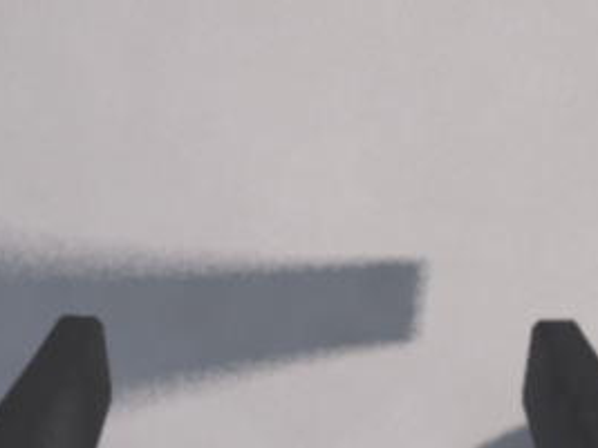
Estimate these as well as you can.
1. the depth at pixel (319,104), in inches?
Approximately 5.2 in.
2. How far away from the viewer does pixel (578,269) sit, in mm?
Approximately 145 mm.
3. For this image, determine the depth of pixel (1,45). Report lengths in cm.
Approximately 12.9 cm.
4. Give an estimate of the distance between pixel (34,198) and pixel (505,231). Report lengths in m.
Approximately 0.078 m.
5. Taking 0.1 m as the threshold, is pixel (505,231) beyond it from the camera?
Yes.
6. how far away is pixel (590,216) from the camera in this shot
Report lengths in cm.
Approximately 13.9 cm.
